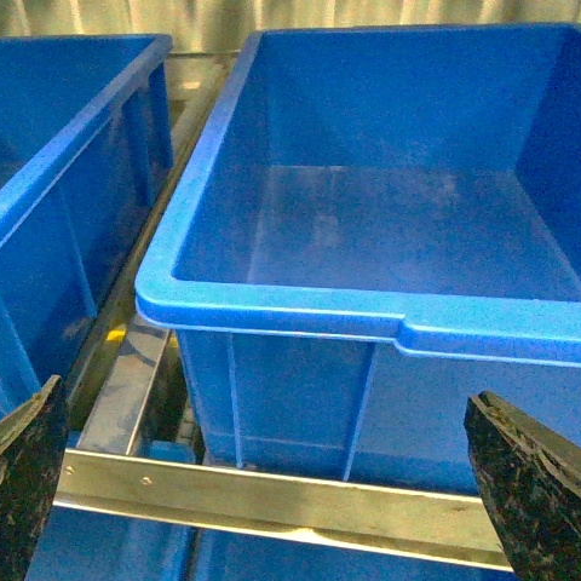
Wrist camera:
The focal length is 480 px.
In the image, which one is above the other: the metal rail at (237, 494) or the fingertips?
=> the fingertips
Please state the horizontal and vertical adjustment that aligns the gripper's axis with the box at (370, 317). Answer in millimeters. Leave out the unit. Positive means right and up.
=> [+52, -36]
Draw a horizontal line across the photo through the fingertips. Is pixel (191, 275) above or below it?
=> above
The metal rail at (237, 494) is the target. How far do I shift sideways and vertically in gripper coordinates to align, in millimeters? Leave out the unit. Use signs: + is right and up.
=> [+1, -206]
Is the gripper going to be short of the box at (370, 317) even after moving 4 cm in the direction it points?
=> yes
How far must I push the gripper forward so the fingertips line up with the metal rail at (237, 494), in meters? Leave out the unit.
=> 0.135
